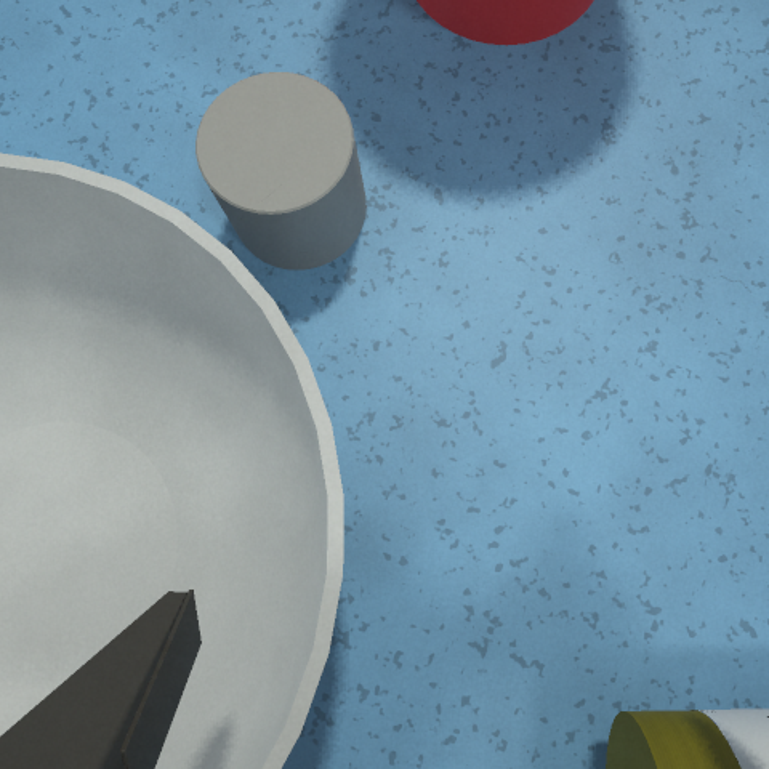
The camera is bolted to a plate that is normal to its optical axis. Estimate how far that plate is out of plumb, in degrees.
76
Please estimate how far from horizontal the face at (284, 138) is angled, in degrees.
0
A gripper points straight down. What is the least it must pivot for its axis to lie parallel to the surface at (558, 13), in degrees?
9
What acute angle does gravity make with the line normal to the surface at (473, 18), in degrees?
81
